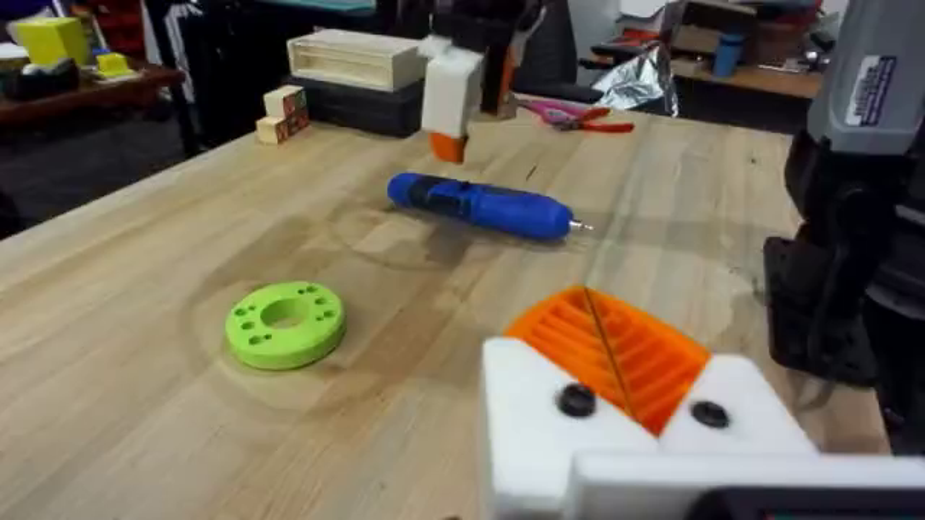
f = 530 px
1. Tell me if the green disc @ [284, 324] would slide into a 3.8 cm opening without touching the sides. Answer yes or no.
No.
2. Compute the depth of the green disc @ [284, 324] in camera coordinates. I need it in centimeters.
Approx. 42.1 cm.
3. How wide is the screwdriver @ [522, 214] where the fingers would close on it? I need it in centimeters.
Approx. 4.2 cm.
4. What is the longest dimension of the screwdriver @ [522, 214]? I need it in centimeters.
Approx. 23.0 cm.
